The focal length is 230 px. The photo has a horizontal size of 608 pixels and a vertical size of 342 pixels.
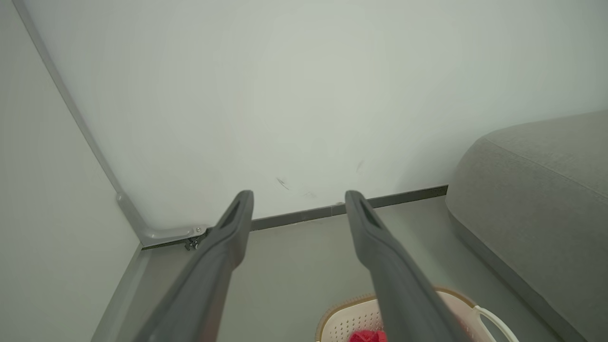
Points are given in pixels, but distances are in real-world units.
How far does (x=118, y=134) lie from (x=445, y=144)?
3.417ft

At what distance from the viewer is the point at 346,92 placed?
2.181ft

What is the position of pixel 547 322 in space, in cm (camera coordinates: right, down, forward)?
(51.6, 29.5, 44.6)

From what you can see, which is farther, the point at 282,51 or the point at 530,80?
the point at 530,80

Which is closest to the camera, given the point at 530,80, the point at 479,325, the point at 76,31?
the point at 479,325

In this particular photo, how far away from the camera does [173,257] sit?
2.515ft

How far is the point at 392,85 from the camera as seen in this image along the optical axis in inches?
26.37

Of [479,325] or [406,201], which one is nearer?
[479,325]

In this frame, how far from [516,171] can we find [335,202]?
52.5 cm

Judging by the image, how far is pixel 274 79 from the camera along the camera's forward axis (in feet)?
2.045

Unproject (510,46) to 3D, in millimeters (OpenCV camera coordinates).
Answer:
(617, -406, 644)

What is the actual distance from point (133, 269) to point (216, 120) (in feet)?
1.712

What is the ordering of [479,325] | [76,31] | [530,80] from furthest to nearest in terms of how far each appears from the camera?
[530,80]
[76,31]
[479,325]

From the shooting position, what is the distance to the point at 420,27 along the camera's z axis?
0.597 meters

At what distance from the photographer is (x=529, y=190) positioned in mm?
439

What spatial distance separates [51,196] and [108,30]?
0.411 m

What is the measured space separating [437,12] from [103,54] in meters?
0.864

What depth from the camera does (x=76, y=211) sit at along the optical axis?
53.2 cm

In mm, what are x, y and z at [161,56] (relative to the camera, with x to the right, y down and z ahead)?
(-361, -320, 565)

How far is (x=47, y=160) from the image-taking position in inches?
19.15

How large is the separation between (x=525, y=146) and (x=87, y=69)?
1056 mm

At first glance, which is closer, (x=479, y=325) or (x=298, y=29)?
(x=479, y=325)

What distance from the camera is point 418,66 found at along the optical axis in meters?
0.649
